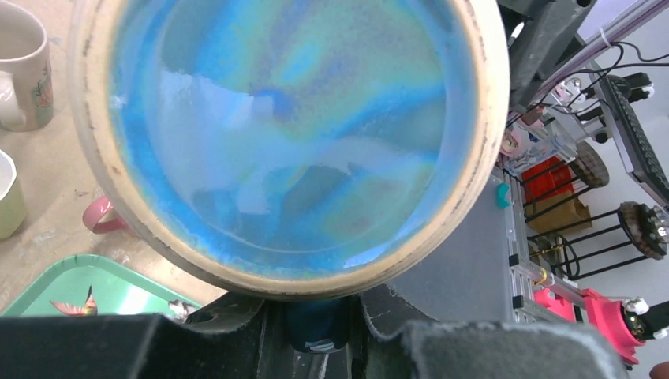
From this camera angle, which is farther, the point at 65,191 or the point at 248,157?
the point at 65,191

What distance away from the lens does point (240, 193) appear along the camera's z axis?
8.1cm

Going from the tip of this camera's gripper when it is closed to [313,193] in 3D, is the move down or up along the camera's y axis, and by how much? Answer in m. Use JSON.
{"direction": "up", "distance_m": 0.024}

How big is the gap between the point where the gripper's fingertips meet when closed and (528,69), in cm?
12.6

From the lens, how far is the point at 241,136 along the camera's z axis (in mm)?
79

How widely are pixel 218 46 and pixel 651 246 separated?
244.6 cm

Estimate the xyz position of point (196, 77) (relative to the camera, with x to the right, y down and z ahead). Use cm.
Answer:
(-3.2, -2.5, 7.5)

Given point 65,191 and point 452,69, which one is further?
point 65,191

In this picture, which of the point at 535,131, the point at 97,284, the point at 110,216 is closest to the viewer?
the point at 110,216

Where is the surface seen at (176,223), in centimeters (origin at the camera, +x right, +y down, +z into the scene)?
(-3.8, 0.7, 7.8)

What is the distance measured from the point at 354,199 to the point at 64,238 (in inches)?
19.17

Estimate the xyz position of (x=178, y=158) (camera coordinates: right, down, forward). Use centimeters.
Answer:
(-3.7, -0.8, 7.7)

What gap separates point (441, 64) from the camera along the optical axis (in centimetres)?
7.5

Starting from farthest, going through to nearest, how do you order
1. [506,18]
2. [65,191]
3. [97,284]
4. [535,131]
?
[535,131] > [65,191] > [97,284] > [506,18]

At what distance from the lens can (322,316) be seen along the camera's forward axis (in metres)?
0.096

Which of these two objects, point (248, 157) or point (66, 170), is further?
point (66, 170)

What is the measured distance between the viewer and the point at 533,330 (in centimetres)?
3.3

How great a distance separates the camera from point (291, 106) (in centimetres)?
7.8

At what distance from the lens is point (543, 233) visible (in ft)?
7.936

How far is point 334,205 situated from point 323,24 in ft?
0.136

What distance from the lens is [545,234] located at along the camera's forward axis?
2.407 metres

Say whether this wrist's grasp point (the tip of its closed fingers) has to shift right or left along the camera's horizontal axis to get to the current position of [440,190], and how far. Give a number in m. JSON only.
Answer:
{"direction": "right", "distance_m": 0.032}

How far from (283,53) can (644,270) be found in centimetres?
266.9

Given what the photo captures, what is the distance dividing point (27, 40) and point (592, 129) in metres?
1.028

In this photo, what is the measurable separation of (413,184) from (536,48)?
129 mm

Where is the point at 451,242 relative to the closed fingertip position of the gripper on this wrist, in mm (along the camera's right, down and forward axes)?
(268, 91, 640)

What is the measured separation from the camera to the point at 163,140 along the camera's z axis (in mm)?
76
